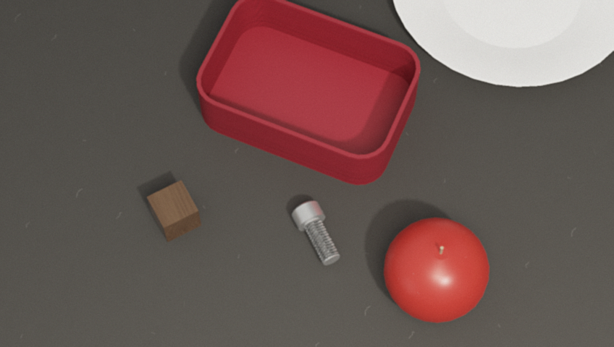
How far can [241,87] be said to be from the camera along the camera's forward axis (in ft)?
3.749

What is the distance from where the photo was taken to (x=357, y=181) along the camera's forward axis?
1.100m

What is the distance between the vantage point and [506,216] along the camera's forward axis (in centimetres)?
109.3

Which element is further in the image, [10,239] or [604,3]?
[604,3]

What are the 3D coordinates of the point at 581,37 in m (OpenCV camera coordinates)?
(0.247, -0.123, 1.155)

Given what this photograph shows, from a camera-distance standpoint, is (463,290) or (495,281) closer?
(463,290)

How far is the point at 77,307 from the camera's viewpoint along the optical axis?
1060 millimetres

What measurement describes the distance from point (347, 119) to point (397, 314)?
0.602ft

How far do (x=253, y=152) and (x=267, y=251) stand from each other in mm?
94

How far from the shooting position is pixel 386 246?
1.082 meters

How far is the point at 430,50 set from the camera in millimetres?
1138

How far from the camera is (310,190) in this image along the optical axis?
43.46 inches

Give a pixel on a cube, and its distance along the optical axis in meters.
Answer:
[174, 210], 1.062 meters

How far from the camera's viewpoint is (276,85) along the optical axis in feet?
3.752

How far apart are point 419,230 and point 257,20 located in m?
0.271

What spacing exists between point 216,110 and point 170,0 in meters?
0.152

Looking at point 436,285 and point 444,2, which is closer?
point 436,285

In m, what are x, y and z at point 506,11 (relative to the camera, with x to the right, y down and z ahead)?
(0.183, -0.149, 1.174)
